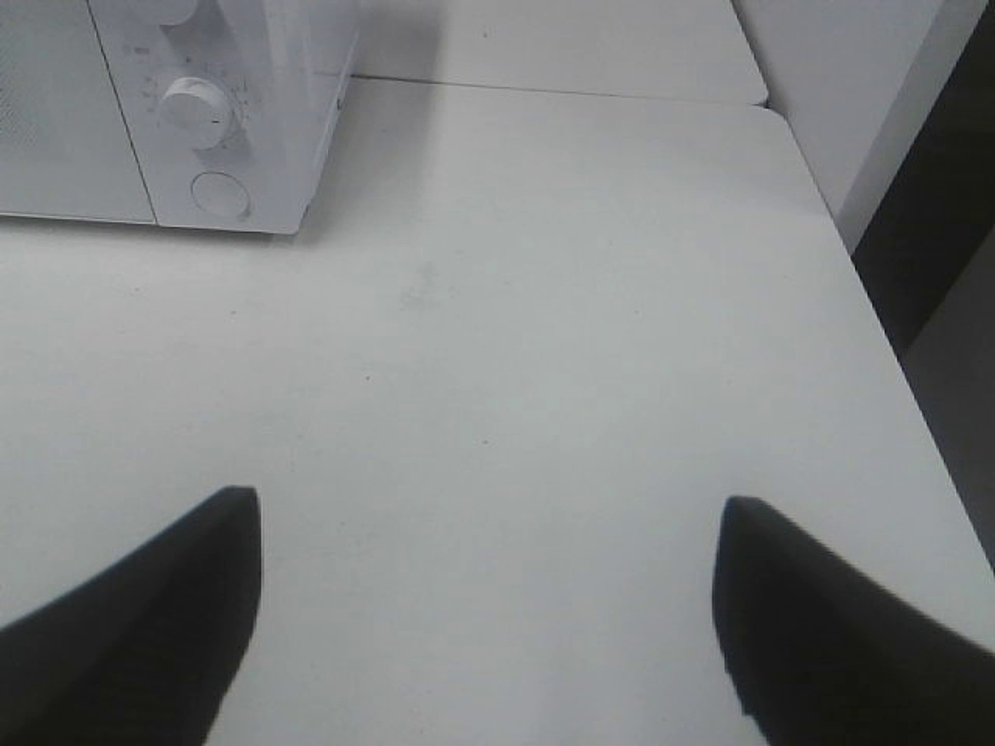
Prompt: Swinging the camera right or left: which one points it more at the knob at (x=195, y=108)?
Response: left

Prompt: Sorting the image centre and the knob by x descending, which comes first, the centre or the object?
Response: the centre

